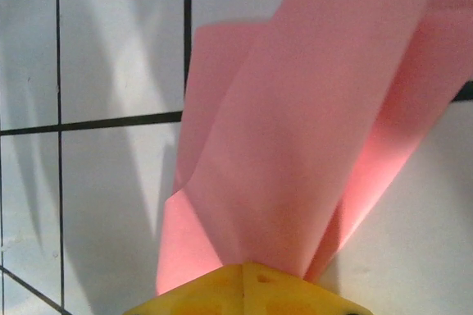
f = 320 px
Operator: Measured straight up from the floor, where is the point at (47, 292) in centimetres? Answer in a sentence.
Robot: It's 0.0 cm up.
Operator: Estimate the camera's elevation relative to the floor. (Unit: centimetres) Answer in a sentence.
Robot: It's 7.7 cm up.
